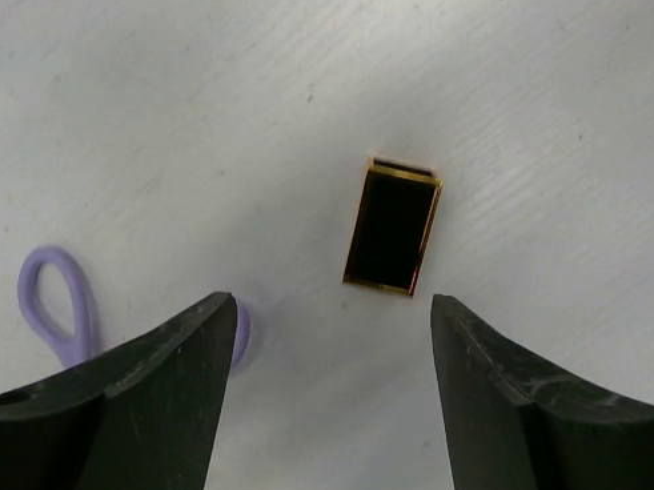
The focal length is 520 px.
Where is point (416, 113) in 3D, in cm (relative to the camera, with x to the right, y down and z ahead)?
(2.8, -4.1, 16.5)

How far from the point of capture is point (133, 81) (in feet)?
0.557

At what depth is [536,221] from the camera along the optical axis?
17.1 cm

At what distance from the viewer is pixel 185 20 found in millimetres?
163

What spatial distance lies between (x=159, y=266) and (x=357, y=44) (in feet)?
0.333

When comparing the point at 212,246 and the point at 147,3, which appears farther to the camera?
the point at 212,246

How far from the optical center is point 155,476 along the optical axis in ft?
0.302

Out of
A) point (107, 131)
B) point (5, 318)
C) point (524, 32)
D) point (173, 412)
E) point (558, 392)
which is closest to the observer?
point (558, 392)

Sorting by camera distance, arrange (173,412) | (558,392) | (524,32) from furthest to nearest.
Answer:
(524,32), (173,412), (558,392)

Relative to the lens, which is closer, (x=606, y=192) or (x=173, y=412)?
(x=173, y=412)

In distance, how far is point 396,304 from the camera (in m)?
0.184

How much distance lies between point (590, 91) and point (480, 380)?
11.2cm

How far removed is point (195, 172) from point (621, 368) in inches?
6.54

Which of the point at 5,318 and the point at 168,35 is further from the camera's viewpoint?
the point at 5,318

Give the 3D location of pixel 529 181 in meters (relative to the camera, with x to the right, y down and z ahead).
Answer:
(0.066, -0.021, 0.168)

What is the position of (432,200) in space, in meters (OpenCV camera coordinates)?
(0.034, -0.014, 0.167)

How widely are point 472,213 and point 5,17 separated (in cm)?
16.1

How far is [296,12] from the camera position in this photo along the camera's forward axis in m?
0.159

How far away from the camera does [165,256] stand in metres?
0.187

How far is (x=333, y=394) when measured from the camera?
197 mm

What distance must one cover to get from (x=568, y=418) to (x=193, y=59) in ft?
0.492

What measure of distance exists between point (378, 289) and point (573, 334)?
7.1 cm

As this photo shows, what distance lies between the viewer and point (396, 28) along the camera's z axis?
0.518 feet
